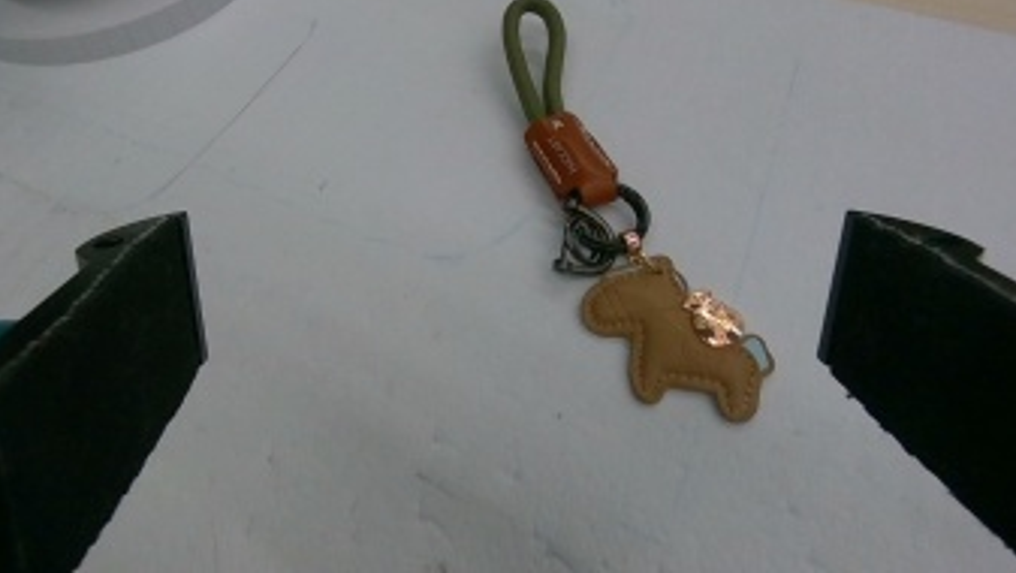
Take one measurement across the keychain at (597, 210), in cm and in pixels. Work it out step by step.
Physical span ≈ 15.0 cm
Opposite edges: (509, 68), (729, 421)
Apparent span = sqrt((729 - 509)^2 + (421 - 68)^2) = 416 px
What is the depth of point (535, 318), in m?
0.209
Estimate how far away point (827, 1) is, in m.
0.295
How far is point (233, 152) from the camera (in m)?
0.261
